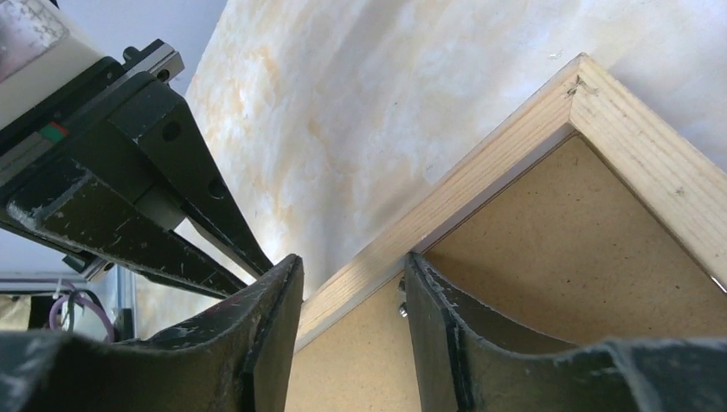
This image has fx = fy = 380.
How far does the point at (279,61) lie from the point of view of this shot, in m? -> 0.283
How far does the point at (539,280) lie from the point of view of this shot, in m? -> 0.118
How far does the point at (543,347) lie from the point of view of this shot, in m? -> 0.063
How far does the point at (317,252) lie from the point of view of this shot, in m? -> 0.217
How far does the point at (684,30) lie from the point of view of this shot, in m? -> 0.106
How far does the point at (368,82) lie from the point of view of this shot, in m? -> 0.205
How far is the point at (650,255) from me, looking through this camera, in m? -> 0.099
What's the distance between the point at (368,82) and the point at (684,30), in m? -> 0.134
